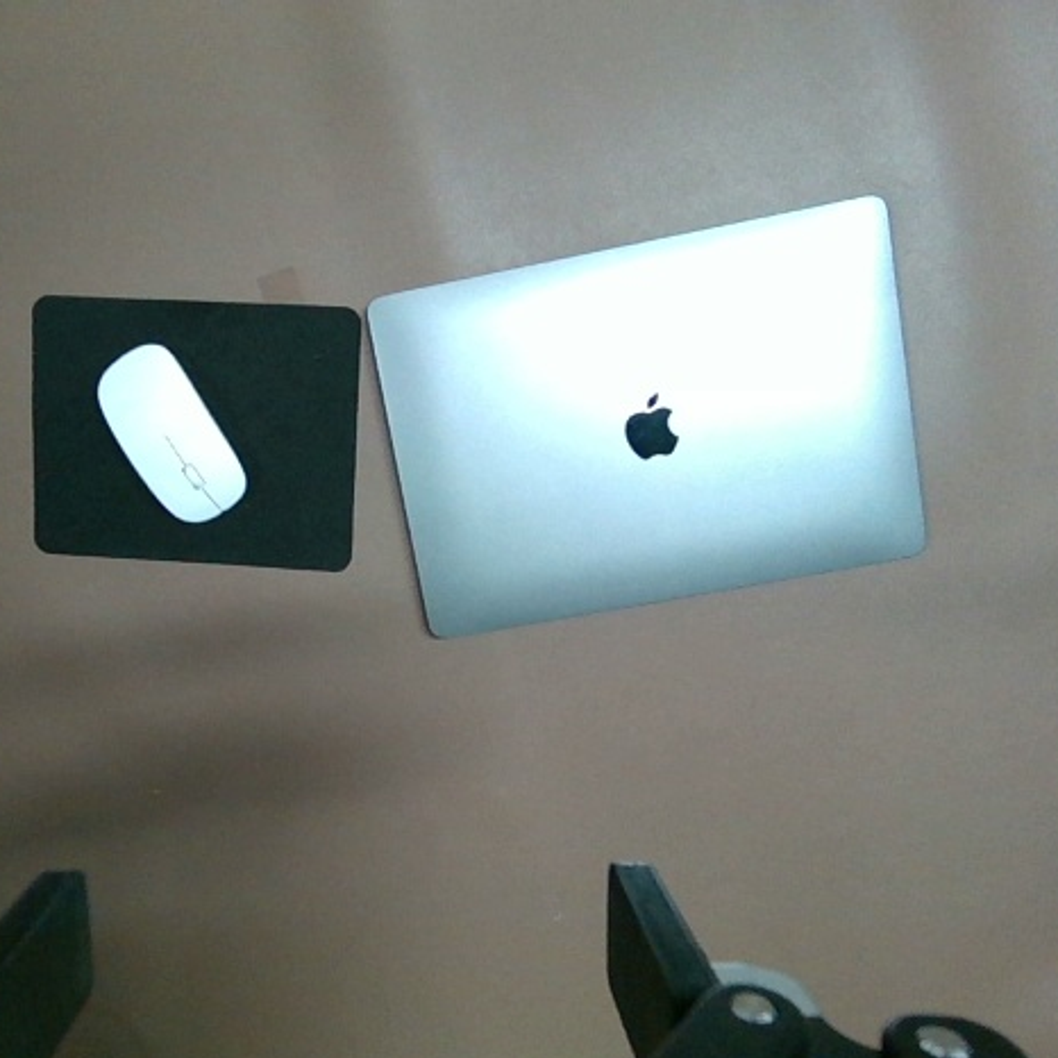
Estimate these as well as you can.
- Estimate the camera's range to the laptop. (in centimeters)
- 52 centimeters
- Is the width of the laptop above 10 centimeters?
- yes
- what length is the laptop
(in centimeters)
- 30 centimeters
